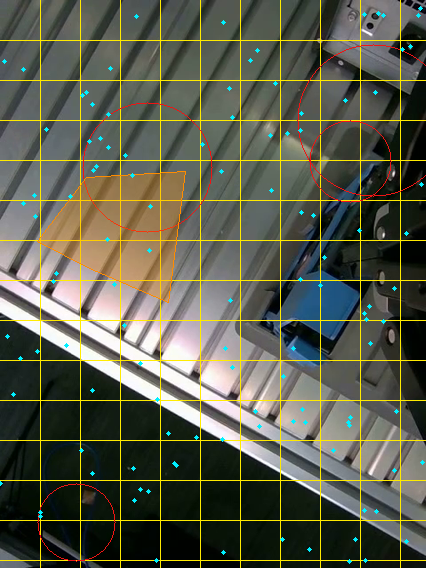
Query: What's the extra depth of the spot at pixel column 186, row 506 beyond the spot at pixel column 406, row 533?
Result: 805mm
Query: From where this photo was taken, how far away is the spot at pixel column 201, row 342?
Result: 323mm
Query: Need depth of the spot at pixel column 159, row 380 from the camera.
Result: 333mm
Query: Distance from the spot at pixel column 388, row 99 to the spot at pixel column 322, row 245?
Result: 214mm
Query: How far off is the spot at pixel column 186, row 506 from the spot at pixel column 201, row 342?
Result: 1035mm
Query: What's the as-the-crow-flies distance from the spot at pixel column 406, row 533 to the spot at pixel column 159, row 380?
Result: 261mm
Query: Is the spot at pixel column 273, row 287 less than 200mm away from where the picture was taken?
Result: No
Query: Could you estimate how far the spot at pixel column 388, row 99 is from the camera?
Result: 322mm
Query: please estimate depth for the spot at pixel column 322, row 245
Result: 202mm
